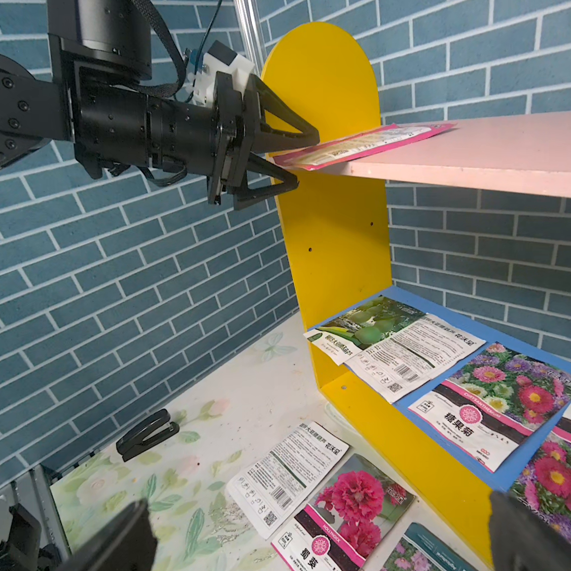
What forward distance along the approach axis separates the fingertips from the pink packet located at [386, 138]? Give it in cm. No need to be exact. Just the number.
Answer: 34
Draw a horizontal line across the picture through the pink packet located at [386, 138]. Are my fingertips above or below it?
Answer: below
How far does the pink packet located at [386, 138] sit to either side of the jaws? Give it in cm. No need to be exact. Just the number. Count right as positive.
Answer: 7
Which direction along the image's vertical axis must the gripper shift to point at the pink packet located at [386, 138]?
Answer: up
